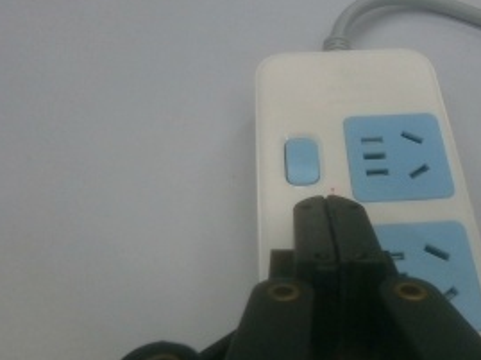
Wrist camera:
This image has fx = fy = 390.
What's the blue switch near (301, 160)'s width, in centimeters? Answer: about 1 centimeter
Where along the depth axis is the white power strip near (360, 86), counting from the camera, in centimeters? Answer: about 15 centimeters
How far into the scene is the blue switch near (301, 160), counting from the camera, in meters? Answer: about 0.13 meters
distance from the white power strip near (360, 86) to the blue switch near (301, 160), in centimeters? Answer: about 4 centimeters
